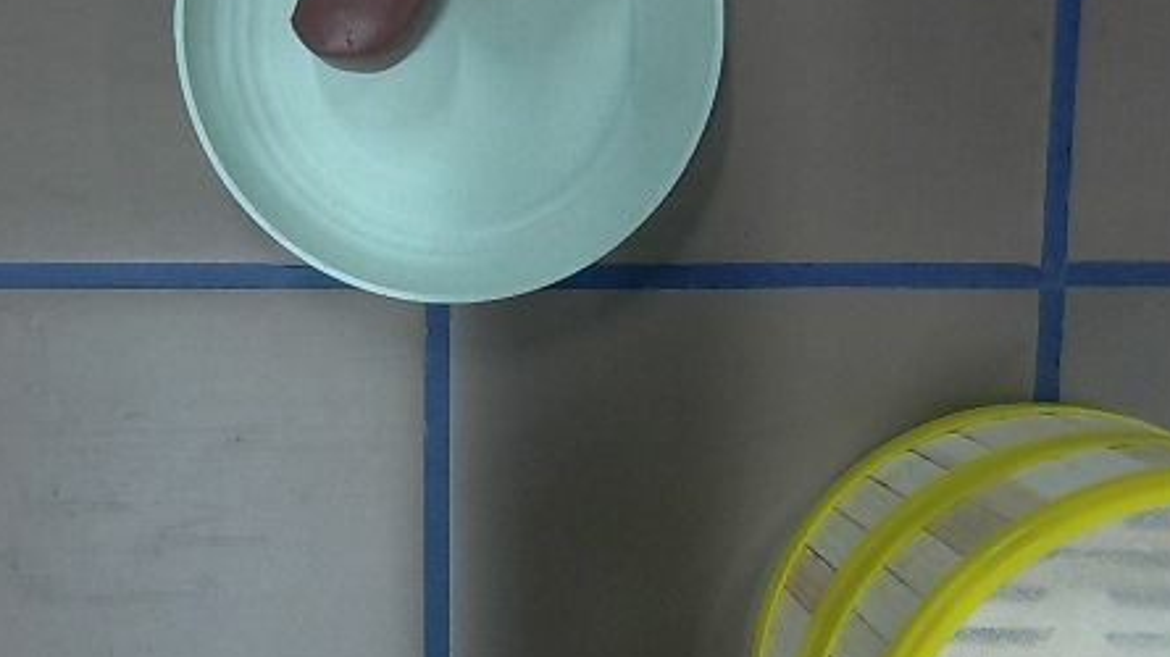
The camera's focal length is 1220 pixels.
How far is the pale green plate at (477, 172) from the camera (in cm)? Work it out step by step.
Physical span ≈ 19.9 cm
Edges: (177, 22), (721, 22)
Span in the image = 721 - 177 = 544 px
Depth = focal length * physical span / span in the image = 1220 * 19.9 / 544 = 44.6 cm
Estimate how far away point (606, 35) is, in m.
0.465
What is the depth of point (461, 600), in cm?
49.1
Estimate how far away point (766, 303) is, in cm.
47.9
